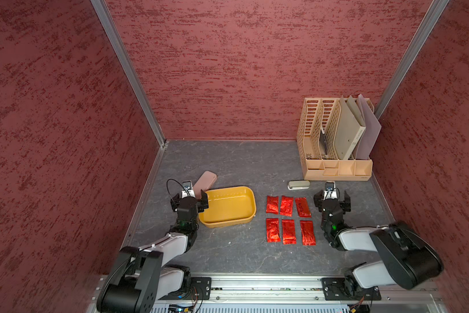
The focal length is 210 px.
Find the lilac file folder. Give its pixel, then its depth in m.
(366, 148), 1.028 m
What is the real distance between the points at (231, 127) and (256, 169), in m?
0.289
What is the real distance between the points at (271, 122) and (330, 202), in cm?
59.9
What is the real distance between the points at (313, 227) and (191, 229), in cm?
51.4
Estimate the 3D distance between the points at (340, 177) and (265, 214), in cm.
42.3
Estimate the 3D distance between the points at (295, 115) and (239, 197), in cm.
53.2
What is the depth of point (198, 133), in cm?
124.0
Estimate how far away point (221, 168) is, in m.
1.109
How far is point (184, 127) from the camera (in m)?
1.204
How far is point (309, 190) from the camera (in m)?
1.027
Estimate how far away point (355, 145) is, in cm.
95.3
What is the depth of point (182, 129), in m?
1.209
